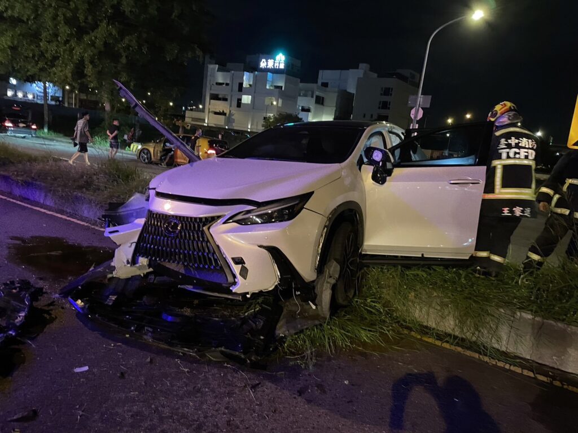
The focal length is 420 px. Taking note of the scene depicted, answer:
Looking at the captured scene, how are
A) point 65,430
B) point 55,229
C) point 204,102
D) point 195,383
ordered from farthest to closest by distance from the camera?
point 204,102 > point 55,229 > point 195,383 > point 65,430

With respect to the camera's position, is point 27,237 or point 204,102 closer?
point 27,237

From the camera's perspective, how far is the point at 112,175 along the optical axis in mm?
8320

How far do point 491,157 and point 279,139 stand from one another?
2.14m

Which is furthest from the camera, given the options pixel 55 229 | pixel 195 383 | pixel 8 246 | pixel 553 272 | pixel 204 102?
pixel 204 102

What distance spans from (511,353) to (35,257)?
5070 millimetres

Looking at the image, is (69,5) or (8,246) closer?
(8,246)

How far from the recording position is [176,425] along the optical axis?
7.82 feet

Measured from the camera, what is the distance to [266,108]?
60000 millimetres

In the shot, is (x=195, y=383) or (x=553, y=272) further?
(x=553, y=272)

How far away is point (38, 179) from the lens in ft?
27.1

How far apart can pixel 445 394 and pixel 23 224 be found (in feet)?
20.2

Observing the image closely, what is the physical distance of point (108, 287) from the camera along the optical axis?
357 cm

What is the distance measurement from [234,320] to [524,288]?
2613 millimetres

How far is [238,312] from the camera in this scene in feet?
12.0

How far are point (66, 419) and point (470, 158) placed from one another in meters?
3.96

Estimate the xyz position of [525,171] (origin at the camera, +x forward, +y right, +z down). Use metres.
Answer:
(3.94, 2.24, -0.43)

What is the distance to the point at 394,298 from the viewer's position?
394 centimetres

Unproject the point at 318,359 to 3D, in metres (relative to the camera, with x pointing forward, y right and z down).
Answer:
(3.25, 0.23, 1.12)

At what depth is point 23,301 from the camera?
129 inches

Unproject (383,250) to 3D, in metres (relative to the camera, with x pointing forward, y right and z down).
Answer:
(4.14, 0.94, 0.34)

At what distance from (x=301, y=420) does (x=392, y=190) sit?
233 cm

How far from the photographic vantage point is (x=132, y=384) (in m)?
2.72
